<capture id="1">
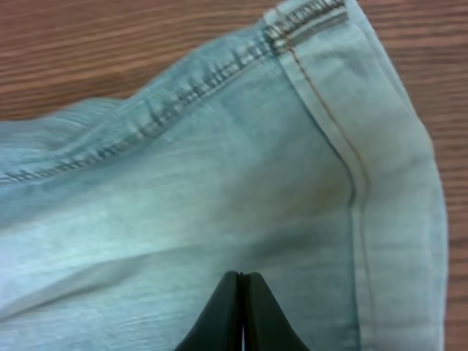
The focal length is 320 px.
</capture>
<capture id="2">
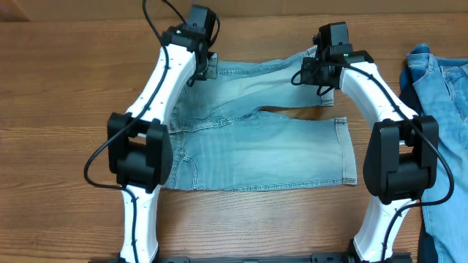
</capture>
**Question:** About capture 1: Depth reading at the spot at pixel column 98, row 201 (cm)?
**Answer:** 17.6

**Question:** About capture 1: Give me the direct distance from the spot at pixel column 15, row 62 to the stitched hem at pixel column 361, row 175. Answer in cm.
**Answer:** 21.4

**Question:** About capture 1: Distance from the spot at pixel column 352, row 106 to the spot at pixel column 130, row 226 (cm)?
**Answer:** 13.2

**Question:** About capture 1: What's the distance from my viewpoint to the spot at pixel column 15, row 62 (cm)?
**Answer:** 19.6

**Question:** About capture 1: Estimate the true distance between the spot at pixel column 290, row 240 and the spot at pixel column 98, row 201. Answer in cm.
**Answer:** 10.6

